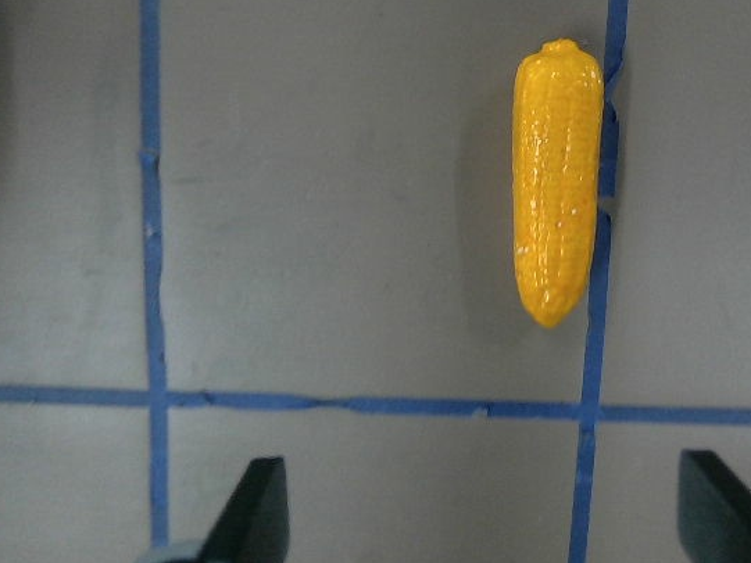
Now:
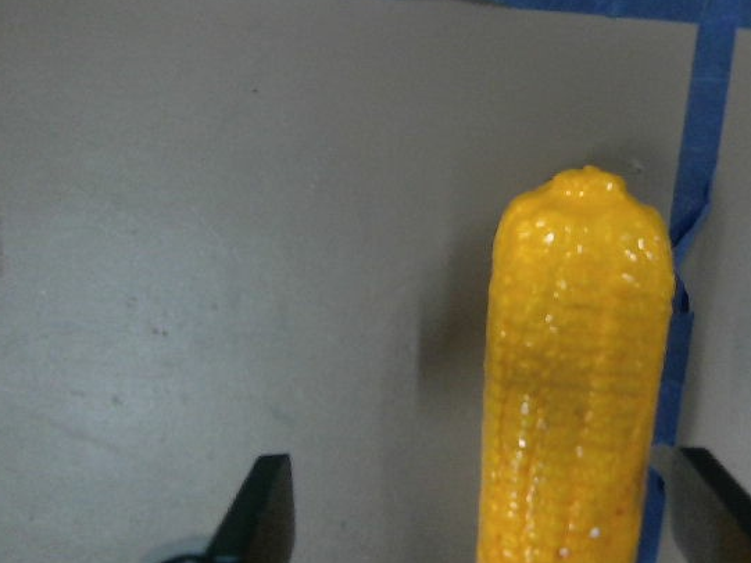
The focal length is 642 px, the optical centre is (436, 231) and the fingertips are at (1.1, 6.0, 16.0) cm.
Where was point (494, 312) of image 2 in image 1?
[518, 110]
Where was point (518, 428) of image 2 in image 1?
[533, 165]
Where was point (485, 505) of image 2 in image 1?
[518, 212]
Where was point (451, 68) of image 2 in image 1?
out of view
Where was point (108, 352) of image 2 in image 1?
[306, 165]
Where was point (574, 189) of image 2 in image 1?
[553, 46]
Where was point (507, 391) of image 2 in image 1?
[526, 148]
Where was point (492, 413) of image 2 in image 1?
[519, 161]
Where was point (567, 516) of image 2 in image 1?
[560, 205]
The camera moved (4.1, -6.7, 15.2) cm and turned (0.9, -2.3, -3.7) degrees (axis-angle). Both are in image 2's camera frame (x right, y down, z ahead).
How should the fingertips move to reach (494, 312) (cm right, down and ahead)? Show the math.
In image 1: (518, 110)
Lens distortion: small
With the camera's turn undone = (518, 110) rotated by (-0.9, 2.3, 3.7) degrees = (551, 126)
Parallax in y = 126 − 312 = -186 px
Pixels from centre = 126 − 231 = -105 px
Depth = (focal length × move down − pixels from centre × move ahead) ÷ parallax = (642 × (-6.7) − (-105) × 15.2) ÷ (-186) = (-4301.4 − (-1596)) ÷ (-186) = -2705.4 ÷ (-186) = 14.5 cm
Right of the camera = (x − centre x) × depth ÷ focal length = (494 − 436) × 14.5 ÷ 642 = 1.3 cm
Down from the camera = (y − centre y) × depth ÷ focal length = (312 − 231) × 14.5 ÷ 642 = 1.8 cm
Offset = (right, down, depth) − fingertips = (1.3, 1.8, 14.5) − (1.1, 6.0, 16.0) = (0.2, -4.2, -1.5) cm
Between the fingers? no
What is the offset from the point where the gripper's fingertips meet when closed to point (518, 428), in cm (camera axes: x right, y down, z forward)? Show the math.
In image 1: (533, 165)
Lens distortion: small
With the camera's turn undone = (533, 165) rotated by (-0.9, 2.3, 3.7) degrees = (563, 182)
Parallax in y = 182 − 428 = -246 px
Pixels from centre = 182 − 231 = -49 px
Depth = (focal length × move down − pixels from centre × move ahead) ÷ parallax = (642 × (-6.7) − (-49) × 15.2) ÷ (-246) = (-4301.4 − (-744.8)) ÷ (-246) = -3556.6 ÷ (-246) = 14.5 cm
Right of the camera = (x − centre x) × depth ÷ focal length = (518 − 436) × 14.5 ÷ 642 = 1.9 cm
Down from the camera = (y − centre y) × depth ÷ focal length = (428 − 231) × 14.5 ÷ 642 = 4.4 cm
Offset = (right, down, depth) − fingertips = (1.9, 4.4, 14.5) − (1.1, 6.0, 16.0) = (0.8, -1.6, -1.5) cm
Between the fingers? maybe
